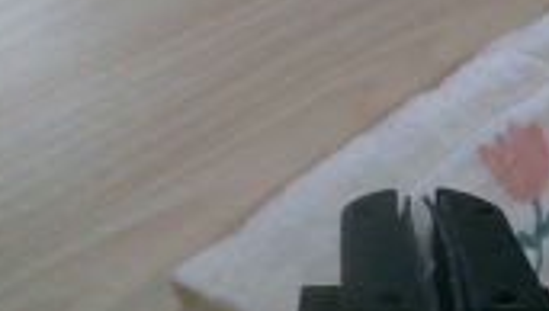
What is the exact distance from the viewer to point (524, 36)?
0.264 m

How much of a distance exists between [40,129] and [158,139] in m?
0.036

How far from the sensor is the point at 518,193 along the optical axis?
0.512 ft

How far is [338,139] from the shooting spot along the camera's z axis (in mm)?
229

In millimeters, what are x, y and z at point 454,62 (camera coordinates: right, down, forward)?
(67, -35, 258)

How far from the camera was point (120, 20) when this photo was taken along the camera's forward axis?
0.862ft

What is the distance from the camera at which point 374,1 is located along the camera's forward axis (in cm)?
28.0

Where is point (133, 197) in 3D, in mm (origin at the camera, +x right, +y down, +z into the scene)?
(-41, 13, 209)

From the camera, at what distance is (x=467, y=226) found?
0.303ft

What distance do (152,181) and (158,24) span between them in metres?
0.074

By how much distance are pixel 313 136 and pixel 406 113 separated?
0.033 metres

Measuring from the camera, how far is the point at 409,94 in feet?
0.804

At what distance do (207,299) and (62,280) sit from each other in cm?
4.3

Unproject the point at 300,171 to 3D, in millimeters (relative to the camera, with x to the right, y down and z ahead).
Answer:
(8, 5, 219)

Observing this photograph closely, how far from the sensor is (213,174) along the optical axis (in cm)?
21.6

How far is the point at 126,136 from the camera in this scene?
0.739ft
